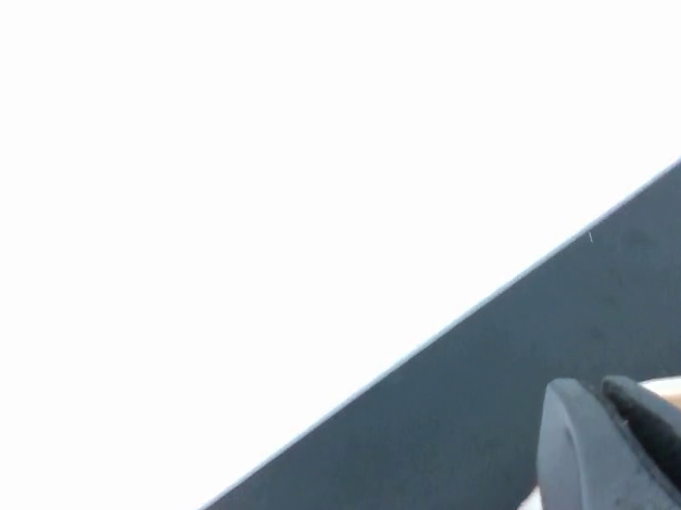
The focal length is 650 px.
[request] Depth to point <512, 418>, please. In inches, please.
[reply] 23.6 in
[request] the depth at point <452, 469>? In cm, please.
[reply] 59.0 cm
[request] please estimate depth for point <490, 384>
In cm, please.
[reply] 62.3 cm
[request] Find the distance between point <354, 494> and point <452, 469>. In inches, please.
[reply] 3.6 in
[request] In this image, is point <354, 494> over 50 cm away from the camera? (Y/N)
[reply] Y
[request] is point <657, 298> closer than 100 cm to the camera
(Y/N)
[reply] Y
